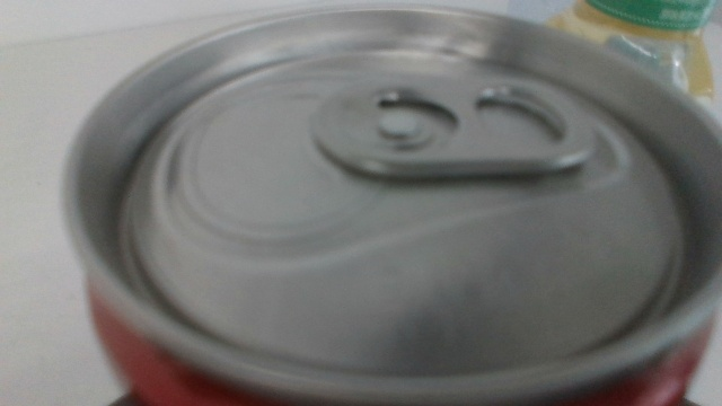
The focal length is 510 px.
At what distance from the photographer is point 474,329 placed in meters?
0.234

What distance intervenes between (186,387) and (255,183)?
19.3 cm

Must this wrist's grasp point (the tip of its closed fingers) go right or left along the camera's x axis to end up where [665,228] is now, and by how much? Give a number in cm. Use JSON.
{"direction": "right", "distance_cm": 16.5}

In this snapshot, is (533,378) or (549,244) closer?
(533,378)

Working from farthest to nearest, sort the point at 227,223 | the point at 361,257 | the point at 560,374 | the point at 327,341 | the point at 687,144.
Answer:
the point at 687,144, the point at 361,257, the point at 227,223, the point at 327,341, the point at 560,374

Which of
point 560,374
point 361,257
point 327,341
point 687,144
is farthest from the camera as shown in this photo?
point 687,144

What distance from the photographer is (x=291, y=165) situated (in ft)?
0.956

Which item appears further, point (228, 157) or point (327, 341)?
point (228, 157)

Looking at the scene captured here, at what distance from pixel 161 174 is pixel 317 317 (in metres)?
0.108

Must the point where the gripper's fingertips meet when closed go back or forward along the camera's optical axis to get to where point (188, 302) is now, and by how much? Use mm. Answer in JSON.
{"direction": "forward", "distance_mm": 99}

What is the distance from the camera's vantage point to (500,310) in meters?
0.106

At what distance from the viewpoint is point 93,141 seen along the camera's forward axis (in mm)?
303

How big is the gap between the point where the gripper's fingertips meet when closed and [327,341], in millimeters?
98

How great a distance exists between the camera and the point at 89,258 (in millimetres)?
245

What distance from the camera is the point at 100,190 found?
268 mm

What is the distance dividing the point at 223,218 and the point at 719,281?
0.247m

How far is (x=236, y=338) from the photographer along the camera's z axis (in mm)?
96

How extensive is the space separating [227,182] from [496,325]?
18.2 cm

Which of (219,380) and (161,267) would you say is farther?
(161,267)

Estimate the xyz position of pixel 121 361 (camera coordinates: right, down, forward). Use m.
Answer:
(-0.102, 0.068, 0.219)

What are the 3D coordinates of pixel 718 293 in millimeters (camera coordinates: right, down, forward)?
(183, 47, 262)

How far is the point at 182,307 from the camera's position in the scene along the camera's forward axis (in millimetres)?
218

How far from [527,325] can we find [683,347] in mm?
226

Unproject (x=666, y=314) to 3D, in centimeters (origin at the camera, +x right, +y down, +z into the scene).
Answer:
(16.5, 6.0, 27.7)

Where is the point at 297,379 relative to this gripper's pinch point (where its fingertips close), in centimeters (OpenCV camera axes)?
(-2.6, 3.1, 6.1)

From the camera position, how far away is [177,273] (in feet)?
0.738

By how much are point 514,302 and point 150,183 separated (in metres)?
0.193
